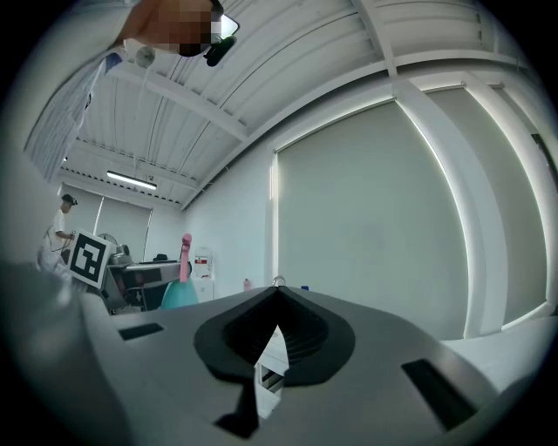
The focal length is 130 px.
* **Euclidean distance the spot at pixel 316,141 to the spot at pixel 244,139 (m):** 1.0
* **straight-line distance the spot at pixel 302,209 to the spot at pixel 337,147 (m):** 0.7
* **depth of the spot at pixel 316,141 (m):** 1.4
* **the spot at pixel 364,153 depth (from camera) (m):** 1.0
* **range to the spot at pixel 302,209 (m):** 1.3
